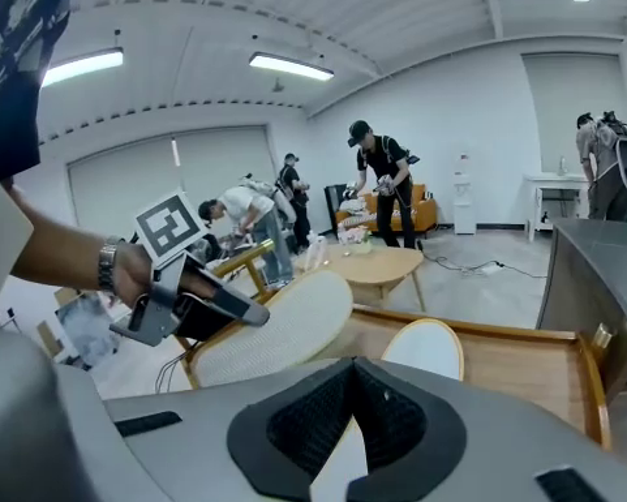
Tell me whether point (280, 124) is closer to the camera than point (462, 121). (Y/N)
N.
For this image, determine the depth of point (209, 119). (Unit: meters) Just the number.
2.91
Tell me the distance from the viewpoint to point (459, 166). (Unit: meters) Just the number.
2.10
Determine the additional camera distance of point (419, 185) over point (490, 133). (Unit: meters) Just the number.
0.99
